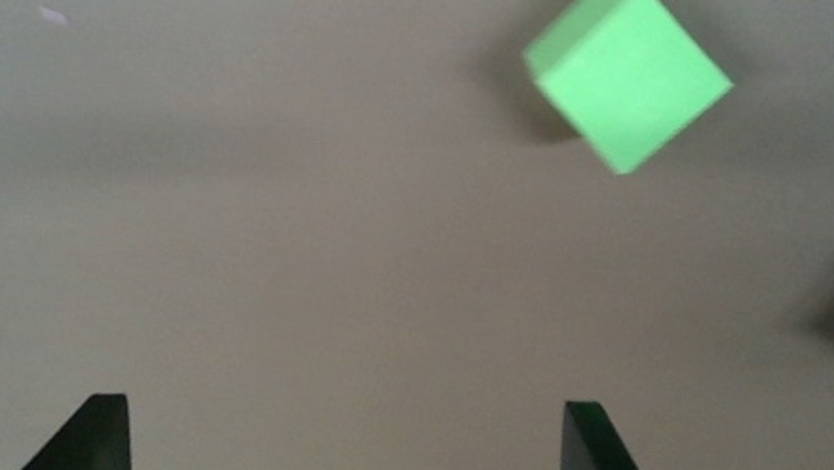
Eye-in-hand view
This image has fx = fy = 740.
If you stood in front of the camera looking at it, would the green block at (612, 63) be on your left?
yes
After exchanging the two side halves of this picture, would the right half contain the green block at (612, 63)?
no
